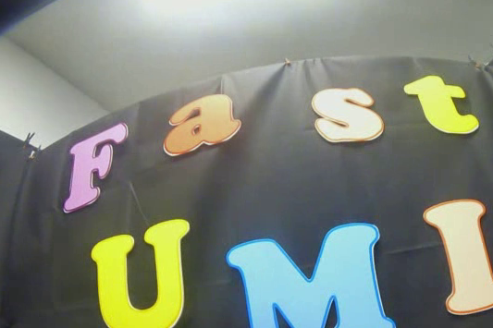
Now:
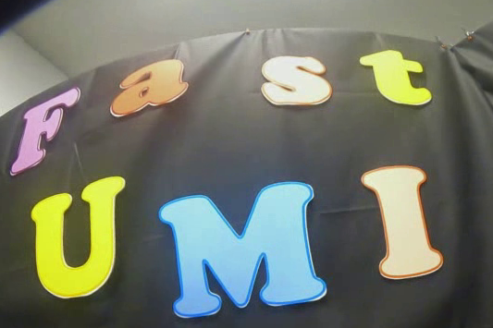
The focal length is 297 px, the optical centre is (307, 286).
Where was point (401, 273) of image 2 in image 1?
[467, 308]
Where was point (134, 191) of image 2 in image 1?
[198, 234]
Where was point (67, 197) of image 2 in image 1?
[128, 238]
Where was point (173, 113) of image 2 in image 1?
[229, 152]
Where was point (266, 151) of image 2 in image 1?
[329, 191]
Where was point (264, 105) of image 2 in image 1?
[319, 143]
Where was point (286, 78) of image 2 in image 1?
[337, 112]
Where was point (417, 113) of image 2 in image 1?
[467, 142]
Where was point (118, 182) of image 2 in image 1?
[182, 225]
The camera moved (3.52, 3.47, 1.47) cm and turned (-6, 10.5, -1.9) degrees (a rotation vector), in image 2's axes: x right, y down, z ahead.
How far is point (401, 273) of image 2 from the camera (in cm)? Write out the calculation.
In image 1: (467, 308)
Lens distortion: too large to triangulate
Depth by eye: about 66.3 cm
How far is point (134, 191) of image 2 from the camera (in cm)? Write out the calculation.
In image 1: (198, 234)
Lens distortion: too large to triangulate
Depth by eye: about 58.9 cm
